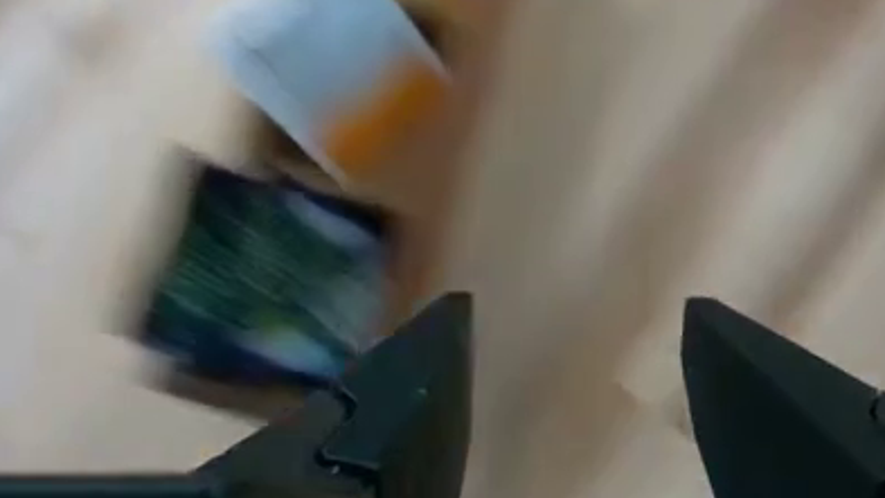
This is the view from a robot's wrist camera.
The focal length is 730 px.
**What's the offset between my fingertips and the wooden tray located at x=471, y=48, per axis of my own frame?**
Left: 0.034 m, up: 0.012 m and forward: 0.223 m.

